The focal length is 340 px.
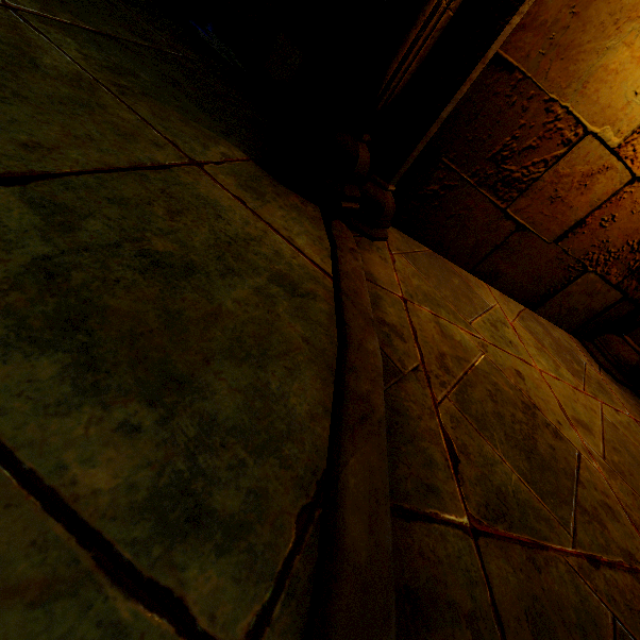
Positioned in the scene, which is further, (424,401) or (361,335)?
(424,401)

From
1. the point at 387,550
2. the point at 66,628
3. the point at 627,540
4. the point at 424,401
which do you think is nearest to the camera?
the point at 66,628

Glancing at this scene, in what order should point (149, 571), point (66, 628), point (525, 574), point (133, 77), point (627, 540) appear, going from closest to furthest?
point (66, 628), point (149, 571), point (525, 574), point (627, 540), point (133, 77)

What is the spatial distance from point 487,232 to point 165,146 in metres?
2.28

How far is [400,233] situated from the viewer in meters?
2.58

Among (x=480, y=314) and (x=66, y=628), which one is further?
(x=480, y=314)

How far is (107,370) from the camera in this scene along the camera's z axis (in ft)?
2.29

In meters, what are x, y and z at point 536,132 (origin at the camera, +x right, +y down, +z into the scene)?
(1.36, -1.19, 2.15)

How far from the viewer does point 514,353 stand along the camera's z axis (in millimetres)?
2207

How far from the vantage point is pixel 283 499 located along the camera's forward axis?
28.6 inches

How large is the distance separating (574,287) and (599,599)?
2.54 meters

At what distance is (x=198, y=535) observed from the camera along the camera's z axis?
0.60m

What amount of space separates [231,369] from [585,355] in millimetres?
3486

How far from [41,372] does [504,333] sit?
2.49 meters

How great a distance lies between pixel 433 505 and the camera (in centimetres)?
102

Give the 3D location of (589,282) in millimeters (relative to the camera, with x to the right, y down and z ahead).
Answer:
(2299, -326, 2941)

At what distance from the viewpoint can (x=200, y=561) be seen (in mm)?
581

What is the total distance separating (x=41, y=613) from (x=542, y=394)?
2.28 metres

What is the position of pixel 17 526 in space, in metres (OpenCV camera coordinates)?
(-0.44, 0.30, 0.49)

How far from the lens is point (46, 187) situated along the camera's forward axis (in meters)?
0.92

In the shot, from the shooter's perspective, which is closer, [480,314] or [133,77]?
[133,77]

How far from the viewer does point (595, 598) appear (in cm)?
115

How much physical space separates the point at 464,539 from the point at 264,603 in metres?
0.67
